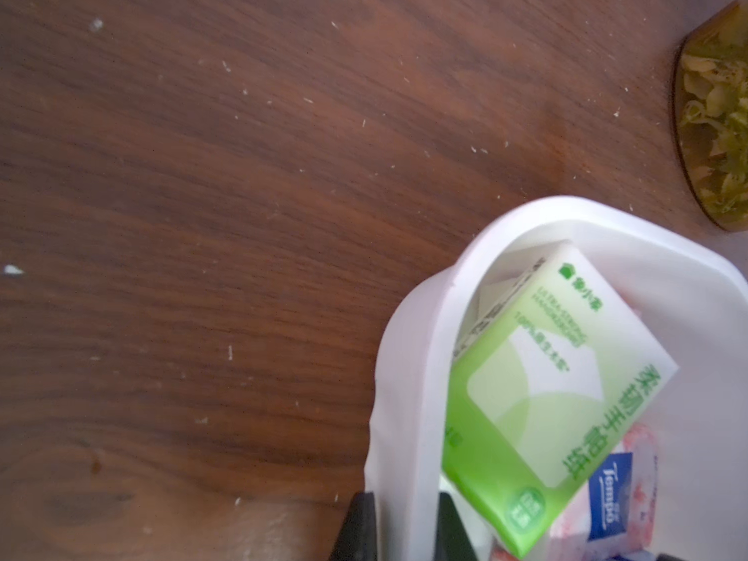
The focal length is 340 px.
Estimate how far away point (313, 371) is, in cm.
12.2
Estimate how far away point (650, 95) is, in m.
0.221
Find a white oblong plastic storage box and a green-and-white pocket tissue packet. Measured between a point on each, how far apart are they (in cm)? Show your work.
White oblong plastic storage box: pixel (709, 417), depth ≈ 15.2 cm
Green-and-white pocket tissue packet: pixel (559, 369), depth ≈ 9.6 cm
Gap in the image plane ≈ 9.7 cm
Depth gap = 15.2 - 9.6 = 5.6 cm
Distance = sqrt(gap in the image plane^2 + depth gap^2) = sqrt(9.7^2 + 5.6^2) = 11.2 cm
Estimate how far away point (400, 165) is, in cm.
14.0
